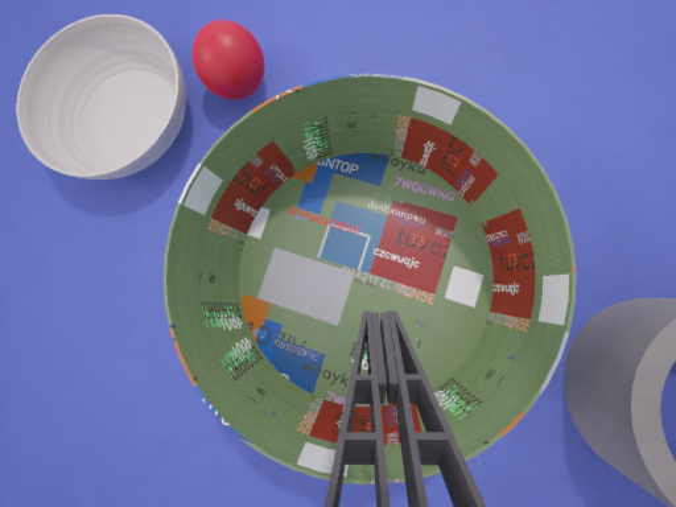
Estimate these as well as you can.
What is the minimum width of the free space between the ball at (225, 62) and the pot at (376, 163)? 5.3 cm
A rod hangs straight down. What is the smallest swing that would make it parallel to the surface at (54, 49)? 9°
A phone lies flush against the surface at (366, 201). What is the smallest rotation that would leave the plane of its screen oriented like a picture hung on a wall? 90°
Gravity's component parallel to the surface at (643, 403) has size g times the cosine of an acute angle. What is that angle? 90°
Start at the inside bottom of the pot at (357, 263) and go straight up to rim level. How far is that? 6.5 cm
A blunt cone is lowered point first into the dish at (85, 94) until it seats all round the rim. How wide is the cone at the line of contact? 10.3 cm
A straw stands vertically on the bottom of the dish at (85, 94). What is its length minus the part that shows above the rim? 2.8 cm
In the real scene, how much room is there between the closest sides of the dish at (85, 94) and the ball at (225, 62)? 0.9 cm
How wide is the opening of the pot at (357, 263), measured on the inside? 16.3 cm
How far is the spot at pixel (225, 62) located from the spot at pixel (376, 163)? 10.4 cm
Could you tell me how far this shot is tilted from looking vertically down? 9°
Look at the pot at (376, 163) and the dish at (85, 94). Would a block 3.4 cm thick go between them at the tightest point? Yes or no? yes
